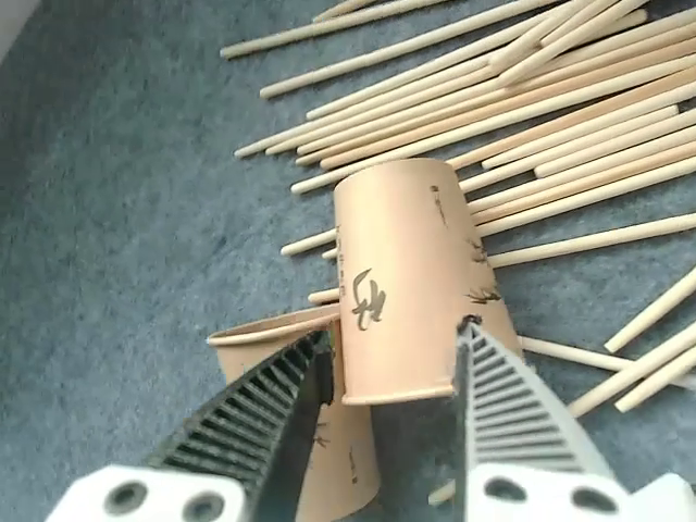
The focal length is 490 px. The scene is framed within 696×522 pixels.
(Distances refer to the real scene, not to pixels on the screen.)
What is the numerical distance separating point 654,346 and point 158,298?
28.3 centimetres

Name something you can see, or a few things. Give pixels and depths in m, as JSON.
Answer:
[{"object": "paper cup", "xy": [402, 283], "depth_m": 0.174}]

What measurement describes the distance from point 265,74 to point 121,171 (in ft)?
0.452

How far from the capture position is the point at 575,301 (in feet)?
0.678

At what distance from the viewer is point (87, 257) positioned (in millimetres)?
369

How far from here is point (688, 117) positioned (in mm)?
184

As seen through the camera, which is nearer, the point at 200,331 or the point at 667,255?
the point at 667,255

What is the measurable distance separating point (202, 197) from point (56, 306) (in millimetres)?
172

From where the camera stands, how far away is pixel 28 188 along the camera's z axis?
0.413 meters

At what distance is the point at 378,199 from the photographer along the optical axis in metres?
0.190

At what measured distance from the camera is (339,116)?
25.9 centimetres

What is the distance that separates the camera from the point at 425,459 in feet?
0.784

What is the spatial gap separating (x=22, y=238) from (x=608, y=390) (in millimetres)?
441

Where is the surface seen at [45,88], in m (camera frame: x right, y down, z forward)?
(-0.249, -0.143, 0.406)

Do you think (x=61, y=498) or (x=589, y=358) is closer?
(x=589, y=358)

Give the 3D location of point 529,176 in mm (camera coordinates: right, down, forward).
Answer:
(81, -38, 218)

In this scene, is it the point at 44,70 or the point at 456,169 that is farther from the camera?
the point at 44,70

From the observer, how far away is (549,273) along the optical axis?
21.2 cm
